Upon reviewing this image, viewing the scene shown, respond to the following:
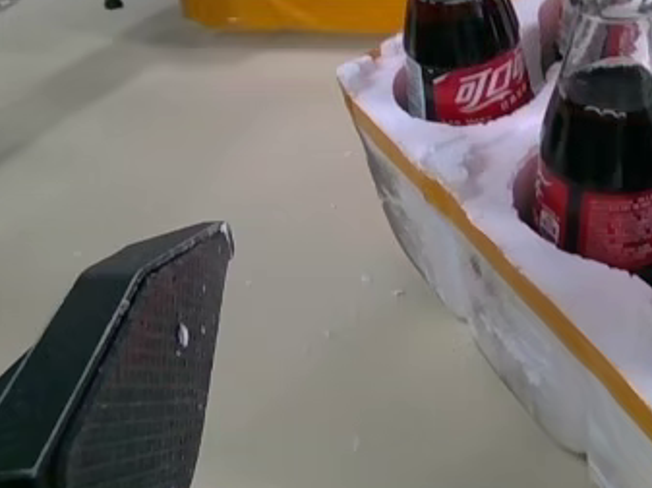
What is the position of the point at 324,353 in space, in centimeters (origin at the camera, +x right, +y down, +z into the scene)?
(0.0, 4.9, 35.1)

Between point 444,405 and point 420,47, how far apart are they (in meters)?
0.147

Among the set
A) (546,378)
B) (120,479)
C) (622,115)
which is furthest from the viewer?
(546,378)

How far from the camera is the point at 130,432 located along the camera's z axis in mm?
71

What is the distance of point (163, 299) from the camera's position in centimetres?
8.0

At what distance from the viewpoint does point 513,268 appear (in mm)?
244

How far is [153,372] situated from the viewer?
0.077 meters

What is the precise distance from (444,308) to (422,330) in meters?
0.015

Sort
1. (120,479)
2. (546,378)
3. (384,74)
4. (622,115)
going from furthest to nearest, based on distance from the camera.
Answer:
(384,74) → (546,378) → (622,115) → (120,479)

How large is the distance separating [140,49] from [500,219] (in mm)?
415

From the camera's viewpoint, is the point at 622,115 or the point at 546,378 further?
the point at 546,378

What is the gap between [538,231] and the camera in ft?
0.875

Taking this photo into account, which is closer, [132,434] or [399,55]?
[132,434]

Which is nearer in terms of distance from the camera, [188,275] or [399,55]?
[188,275]

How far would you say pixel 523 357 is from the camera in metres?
0.278

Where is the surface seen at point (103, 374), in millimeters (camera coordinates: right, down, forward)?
(-19, 11, 67)

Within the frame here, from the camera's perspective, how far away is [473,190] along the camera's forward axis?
0.273 m

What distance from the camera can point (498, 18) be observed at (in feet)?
0.967

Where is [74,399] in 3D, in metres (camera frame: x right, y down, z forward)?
(-0.020, 0.012, 0.064)

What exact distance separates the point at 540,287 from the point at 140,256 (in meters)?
0.173

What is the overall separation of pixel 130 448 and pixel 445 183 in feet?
0.714

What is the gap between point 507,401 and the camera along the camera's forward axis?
1.031 ft

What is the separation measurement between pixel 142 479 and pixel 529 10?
305 millimetres
